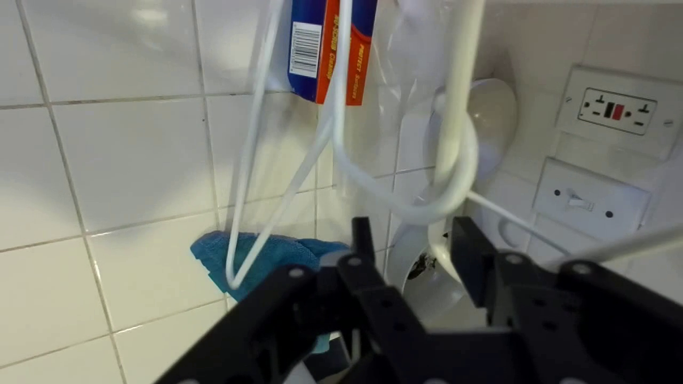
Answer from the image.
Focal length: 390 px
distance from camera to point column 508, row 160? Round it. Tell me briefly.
Point column 508, row 160 appears at a camera distance of 51 cm.
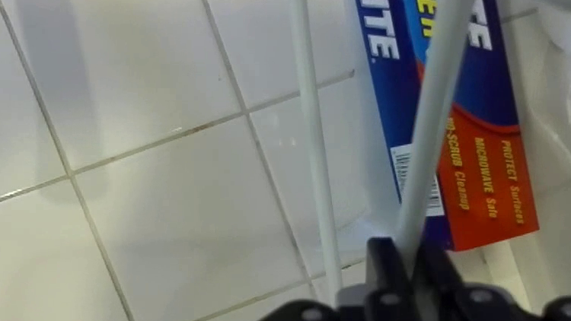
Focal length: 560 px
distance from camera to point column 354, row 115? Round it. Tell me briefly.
Point column 354, row 115 appears at a camera distance of 35 cm.
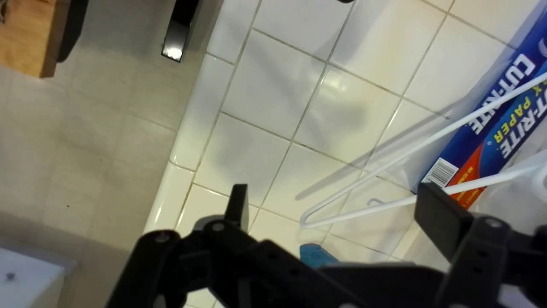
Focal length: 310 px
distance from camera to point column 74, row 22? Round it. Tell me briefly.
Point column 74, row 22 appears at a camera distance of 45 cm.
